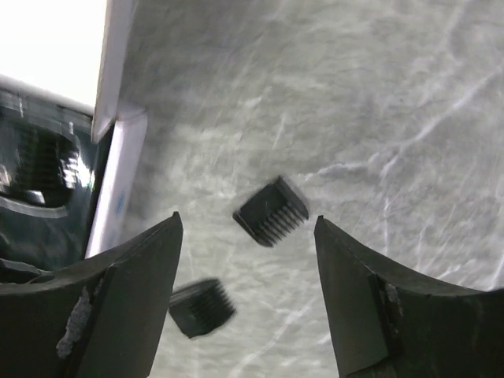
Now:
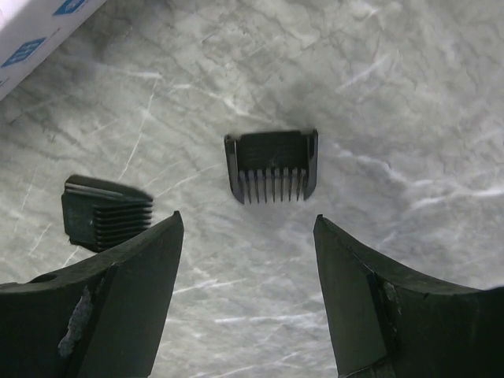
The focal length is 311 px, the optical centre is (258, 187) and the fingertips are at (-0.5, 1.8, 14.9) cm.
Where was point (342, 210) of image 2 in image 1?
[338, 210]
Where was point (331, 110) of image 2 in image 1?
[279, 159]
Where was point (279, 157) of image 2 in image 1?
[270, 206]
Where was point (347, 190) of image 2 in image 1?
[330, 194]
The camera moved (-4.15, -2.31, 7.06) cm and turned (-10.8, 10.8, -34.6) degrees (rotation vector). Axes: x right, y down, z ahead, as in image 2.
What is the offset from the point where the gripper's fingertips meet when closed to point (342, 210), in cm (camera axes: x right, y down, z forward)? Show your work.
Match in image 1: (338, 210)
Lens distortion: small
Corrected for the turn = (338, 210) rotated by (10.8, -10.8, 34.6) degrees = (271, 178)
Shift in x = 271 - 342 = -71 px
Pixels from centre = 271 - 258 = 13 px
Depth = (focal length * move right - pixels from centre * move ahead) / shift = (311 * (-4.15) - 13 * 7.06) / (-71) = (-1290.65 - 91.78) / (-71) = -1382.43 / (-71) = 19.5 cm
Right of the camera = (x - centre x) * depth / focal length = (342 - 258) * 19.5 / 311 = 5.3 cm
Down from the camera = (y - centre y) * depth / focal length = (210 - 187) * 19.5 / 311 = 1.4 cm
From the fingertips = (right, down, depth) - fingertips = (5.3, 1.4, 19.5) - (-0.5, 1.8, 14.9) = (5.8, -0.4, 4.6) cm
Would the fingertips close on that exact spot? no
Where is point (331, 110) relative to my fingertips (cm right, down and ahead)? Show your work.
Match in image 1: (279, 159)
Lens distortion: small
Corrected for the turn = (279, 159) rotated by (10.8, -10.8, 34.6) degrees = (254, 102)
Shift in x = 254 - 331 = -77 px
Pixels from centre = 254 - 258 = -4 px
Depth = (focal length * move right - pixels from centre * move ahead) / shift = (311 * (-4.15) - (-4) * 7.06) / (-77) = (-1290.65 - (-28.24)) / (-77) = -1262.41 / (-77) = 16.4 cm
Right of the camera = (x - centre x) * depth / focal length = (331 - 258) * 16.4 / 311 = 3.8 cm
Down from the camera = (y - centre y) * depth / focal length = (110 - 187) * 16.4 / 311 = -4.1 cm
From the fingertips = (right, down, depth) - fingertips = (3.8, -4.1, 16.4) - (-0.5, 1.8, 14.9) = (4.3, -5.9, 1.5) cm
Would the fingertips close on that exact spot? no
